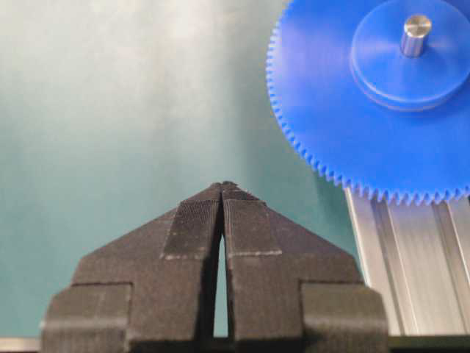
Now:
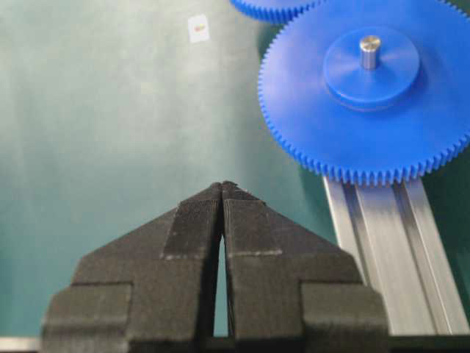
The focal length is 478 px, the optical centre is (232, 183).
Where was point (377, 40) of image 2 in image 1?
[428, 24]
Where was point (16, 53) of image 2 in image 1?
out of view
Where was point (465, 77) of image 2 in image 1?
out of view
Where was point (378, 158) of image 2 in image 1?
[418, 176]
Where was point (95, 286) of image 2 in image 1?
on the gripper
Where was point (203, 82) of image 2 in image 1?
[194, 50]
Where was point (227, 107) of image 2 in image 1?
[224, 84]
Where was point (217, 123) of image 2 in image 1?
[212, 104]
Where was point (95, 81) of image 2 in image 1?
[62, 43]
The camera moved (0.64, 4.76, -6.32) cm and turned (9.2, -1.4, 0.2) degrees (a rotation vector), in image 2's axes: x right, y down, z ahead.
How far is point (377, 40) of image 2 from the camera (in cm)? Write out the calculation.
Same point in image 1: (428, 24)
Lens distortion: small
Corrected for the turn = (428, 24) rotated by (-9.2, 1.4, -0.2) degrees = (433, 104)
Disparity in y = 104 − 40 = 64 px
Pixels from centre = 104 − 183 = -79 px
Depth = (focal length × move down − pixels from centre × move ahead) / disparity = (478 × 4.76 − (-79) × (-6.32)) / 64 = (2275.28 − 499.28) / 64 = 1776 / 64 = 27.8 cm
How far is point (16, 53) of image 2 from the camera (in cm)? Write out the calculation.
Same point in image 1: out of view, so can't triangulate
Depth by eye ≈ 48.0 cm
